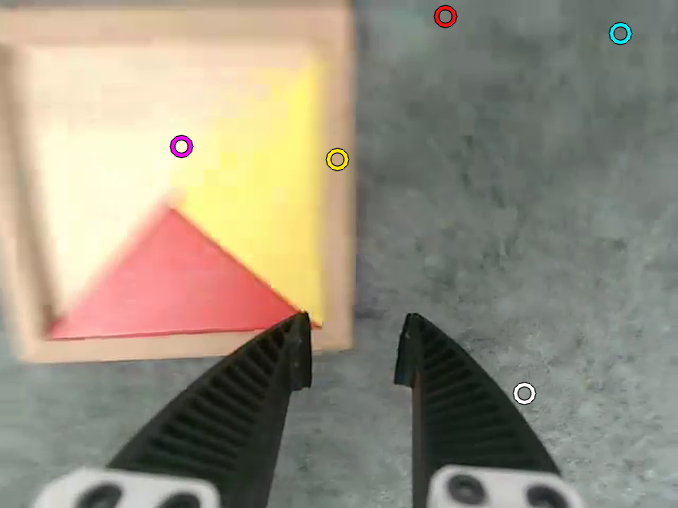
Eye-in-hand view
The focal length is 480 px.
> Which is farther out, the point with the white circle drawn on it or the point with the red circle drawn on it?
The point with the white circle drawn on it
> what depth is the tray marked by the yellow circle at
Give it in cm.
16.8 centimetres
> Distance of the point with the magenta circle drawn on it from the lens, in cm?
16.4 centimetres
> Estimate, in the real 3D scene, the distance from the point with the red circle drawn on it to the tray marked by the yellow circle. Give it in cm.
5.8 centimetres
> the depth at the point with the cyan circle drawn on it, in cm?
16.1 centimetres
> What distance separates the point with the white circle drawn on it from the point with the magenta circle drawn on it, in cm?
16.6 centimetres
